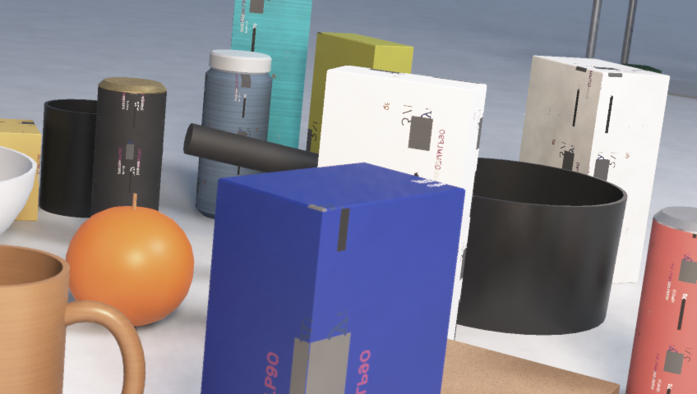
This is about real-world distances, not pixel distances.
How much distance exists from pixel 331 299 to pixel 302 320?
0.015 m

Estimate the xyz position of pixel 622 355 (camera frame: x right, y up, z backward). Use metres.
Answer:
(0.189, -0.110, -0.861)

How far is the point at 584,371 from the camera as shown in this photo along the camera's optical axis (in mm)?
821

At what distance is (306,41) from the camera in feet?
3.802

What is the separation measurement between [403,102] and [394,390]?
9.93 inches

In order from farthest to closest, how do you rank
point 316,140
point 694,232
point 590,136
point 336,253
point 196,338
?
point 316,140 → point 590,136 → point 196,338 → point 694,232 → point 336,253

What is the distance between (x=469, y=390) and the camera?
0.674m

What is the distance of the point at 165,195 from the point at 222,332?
674mm

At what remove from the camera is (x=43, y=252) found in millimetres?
578

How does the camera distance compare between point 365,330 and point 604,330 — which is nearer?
point 365,330

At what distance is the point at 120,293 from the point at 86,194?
12.39 inches

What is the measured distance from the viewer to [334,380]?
51.8 cm

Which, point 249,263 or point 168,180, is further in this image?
point 168,180

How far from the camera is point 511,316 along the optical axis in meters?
0.881

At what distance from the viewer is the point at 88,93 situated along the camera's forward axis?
1.773m

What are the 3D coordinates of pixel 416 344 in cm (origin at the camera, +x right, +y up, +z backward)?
(3.0, -6.6, -55.6)

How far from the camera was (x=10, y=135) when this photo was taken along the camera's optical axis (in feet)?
3.377

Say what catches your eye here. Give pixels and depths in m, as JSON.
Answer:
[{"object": "pot", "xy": [507, 242], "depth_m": 0.869}]
